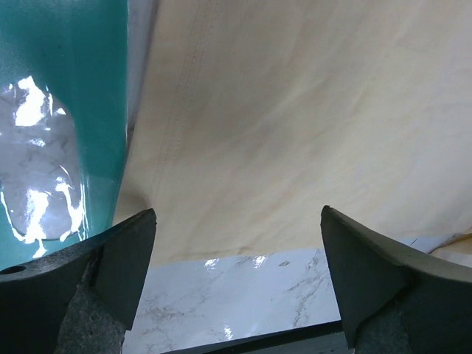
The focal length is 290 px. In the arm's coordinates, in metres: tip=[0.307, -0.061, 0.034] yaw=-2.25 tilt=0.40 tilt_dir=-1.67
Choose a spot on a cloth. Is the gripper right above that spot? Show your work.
Cloth: pixel (284, 108)
Where the gripper would land: (223, 185)
Gap right in the picture ≈ 0.033 m
Gap up in the picture ≈ 0.043 m
Picture right, in the arm's axes = (cos(yaw), sin(yaw)) = (cos(-2.25), sin(-2.25)) = (-0.628, -0.778)
Picture up, in the arm's axes = (-sin(yaw), cos(yaw)) = (0.778, -0.628)
Move = gap right × picture right + gap up × picture up = 0.033 × (-0.628, -0.778) + 0.043 × (0.778, -0.628) = (0.013, -0.053) m
Goal = tip + move = (0.307, -0.061) + (0.013, -0.053) = (0.320, -0.114) m
Length of the move = √(0.013² + (-0.053)²) = 0.055 m
Lined up (within 0.02 m)? 0.055 ≥ 0.02, so no
